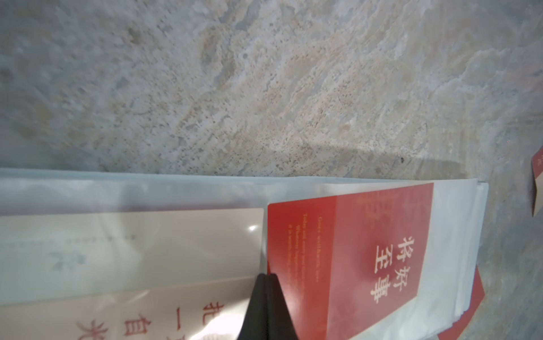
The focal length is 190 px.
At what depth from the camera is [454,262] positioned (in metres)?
0.19

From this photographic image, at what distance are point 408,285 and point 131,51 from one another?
0.770 feet

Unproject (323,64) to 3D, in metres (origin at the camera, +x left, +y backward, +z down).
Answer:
(-0.036, -0.123, -0.066)

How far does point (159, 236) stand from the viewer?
0.08m

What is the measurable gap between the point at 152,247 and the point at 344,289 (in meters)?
0.11

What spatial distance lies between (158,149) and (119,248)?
4.4 centimetres

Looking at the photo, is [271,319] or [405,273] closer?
[271,319]

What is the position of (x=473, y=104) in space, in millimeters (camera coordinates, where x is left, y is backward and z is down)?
(-207, -190, -65)

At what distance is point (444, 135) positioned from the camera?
179 mm

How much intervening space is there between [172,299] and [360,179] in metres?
0.13

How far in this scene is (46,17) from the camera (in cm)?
7.6

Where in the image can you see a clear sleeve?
[458, 235]

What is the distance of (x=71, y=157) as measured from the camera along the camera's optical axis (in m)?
0.08

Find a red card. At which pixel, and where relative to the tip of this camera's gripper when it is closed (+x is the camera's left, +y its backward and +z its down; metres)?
[367,259], offset (-0.067, -0.032, 0.004)

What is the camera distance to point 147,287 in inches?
3.16

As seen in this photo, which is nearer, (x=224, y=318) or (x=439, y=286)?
(x=224, y=318)

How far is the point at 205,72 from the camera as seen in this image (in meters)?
0.10

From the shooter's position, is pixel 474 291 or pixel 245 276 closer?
pixel 245 276

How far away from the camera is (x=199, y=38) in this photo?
0.316 feet
